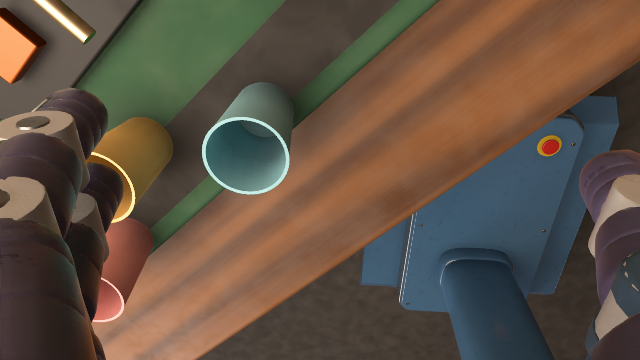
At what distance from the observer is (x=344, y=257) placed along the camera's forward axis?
47.1 centimetres

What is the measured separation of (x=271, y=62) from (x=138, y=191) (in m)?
0.14

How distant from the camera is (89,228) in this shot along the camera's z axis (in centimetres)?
10.9

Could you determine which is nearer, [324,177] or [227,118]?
[227,118]

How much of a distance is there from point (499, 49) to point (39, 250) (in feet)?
1.18

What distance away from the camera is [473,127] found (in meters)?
0.39

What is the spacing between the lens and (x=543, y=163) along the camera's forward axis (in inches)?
37.00

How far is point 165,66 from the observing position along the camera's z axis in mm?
357

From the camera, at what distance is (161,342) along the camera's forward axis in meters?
0.55

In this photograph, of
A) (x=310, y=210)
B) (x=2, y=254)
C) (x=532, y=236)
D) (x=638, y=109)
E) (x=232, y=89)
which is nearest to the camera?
(x=2, y=254)

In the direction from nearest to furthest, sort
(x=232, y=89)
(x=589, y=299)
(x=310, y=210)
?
1. (x=232, y=89)
2. (x=310, y=210)
3. (x=589, y=299)

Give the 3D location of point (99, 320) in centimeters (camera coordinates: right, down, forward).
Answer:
(-19.3, 12.3, 39.1)

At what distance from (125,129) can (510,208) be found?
0.88 meters

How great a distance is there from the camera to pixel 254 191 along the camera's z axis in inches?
12.36

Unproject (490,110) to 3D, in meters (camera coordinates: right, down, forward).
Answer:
(0.145, -0.059, 0.379)

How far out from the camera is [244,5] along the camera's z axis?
13.01 inches

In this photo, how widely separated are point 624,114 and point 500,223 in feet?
1.57

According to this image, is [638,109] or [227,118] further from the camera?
[638,109]

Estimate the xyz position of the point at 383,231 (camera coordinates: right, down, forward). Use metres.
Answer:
(0.064, 0.052, 0.451)

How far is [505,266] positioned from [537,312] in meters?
0.65

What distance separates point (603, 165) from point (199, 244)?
0.41 meters

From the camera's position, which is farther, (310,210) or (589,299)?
(589,299)

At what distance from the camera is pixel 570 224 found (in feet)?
3.59
